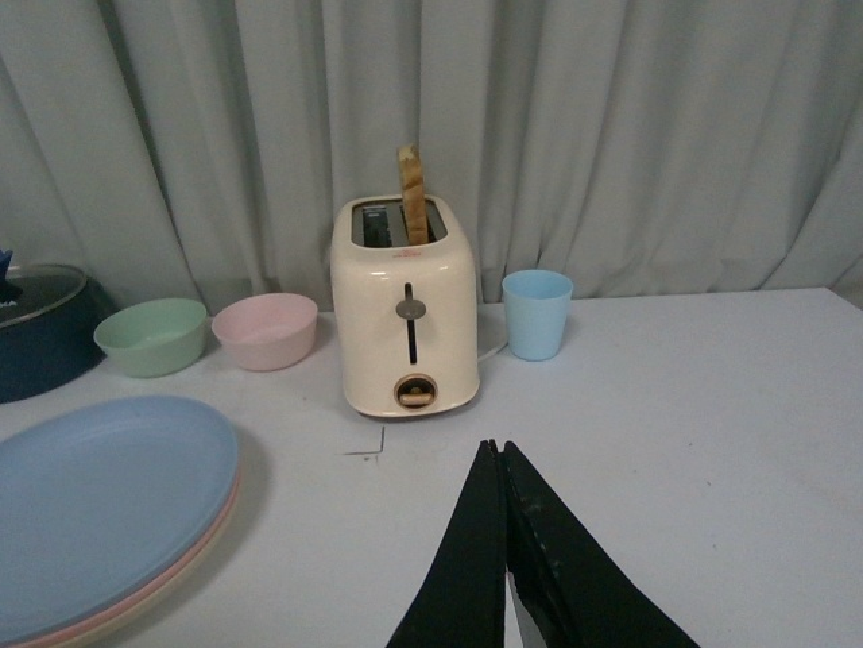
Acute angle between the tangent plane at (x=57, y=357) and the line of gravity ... 4°
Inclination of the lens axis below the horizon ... 29°
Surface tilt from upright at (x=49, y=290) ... 89°
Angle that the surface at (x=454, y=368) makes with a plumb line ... 4°
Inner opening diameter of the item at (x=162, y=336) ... 112 mm
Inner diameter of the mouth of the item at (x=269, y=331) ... 114 mm
